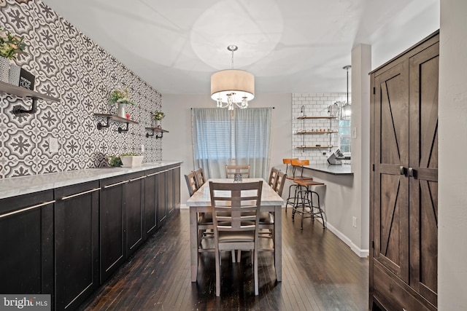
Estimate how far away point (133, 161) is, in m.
2.805
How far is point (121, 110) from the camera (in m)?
3.006
